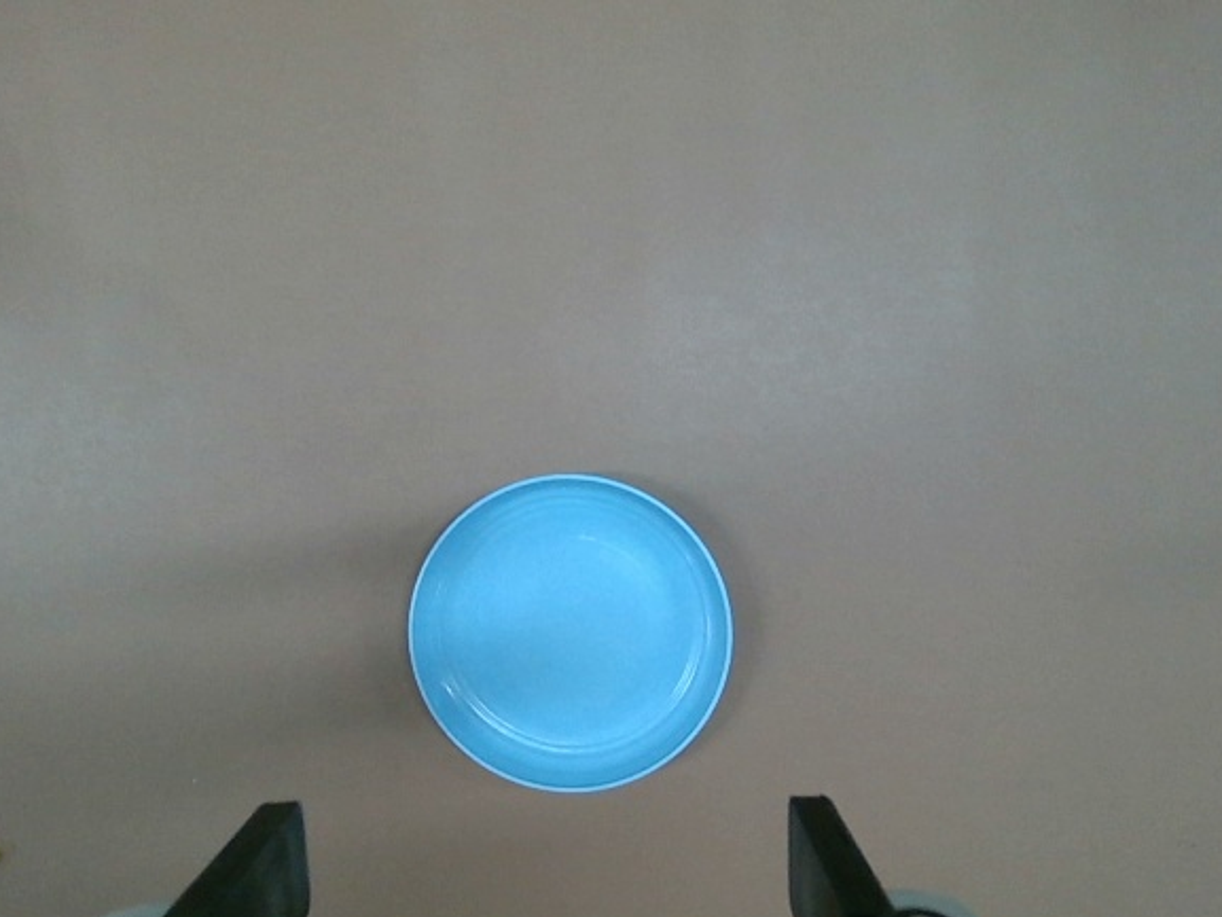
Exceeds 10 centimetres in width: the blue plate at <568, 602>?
yes
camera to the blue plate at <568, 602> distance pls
51.7 centimetres
